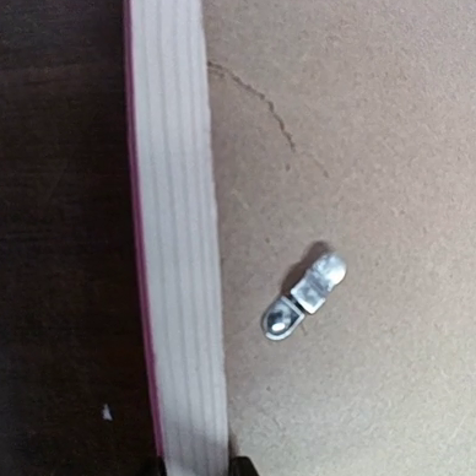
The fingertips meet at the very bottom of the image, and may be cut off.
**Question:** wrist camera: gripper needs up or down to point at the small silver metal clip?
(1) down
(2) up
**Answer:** 2

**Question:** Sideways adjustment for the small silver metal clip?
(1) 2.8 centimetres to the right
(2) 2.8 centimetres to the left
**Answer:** 1

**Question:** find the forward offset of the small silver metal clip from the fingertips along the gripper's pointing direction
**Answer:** 2.7 centimetres

